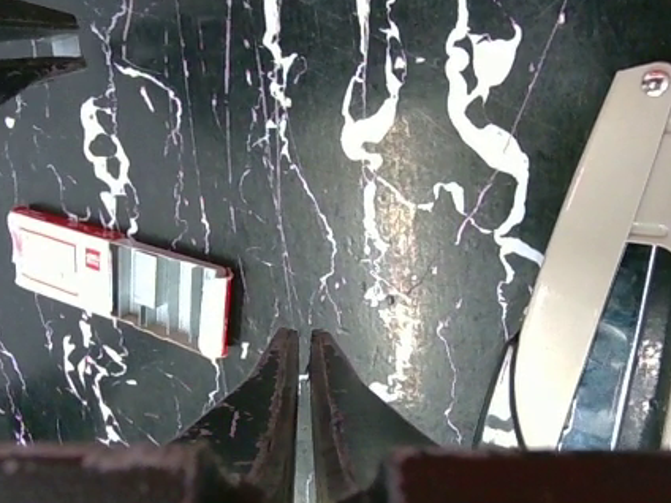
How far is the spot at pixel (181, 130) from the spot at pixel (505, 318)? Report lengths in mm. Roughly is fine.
Looks like 148 millimetres.
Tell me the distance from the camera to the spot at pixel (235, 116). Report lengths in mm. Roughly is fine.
Depth: 242 millimetres.
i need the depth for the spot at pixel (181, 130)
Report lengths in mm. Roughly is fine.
255 millimetres.
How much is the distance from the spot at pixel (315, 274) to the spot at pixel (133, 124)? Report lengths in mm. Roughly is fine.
Around 104 millimetres.
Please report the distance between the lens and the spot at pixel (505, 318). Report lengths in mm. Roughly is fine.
Depth: 214 millimetres.
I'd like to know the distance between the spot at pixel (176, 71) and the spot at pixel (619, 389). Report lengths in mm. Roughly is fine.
Roughly 197 millimetres in a straight line.
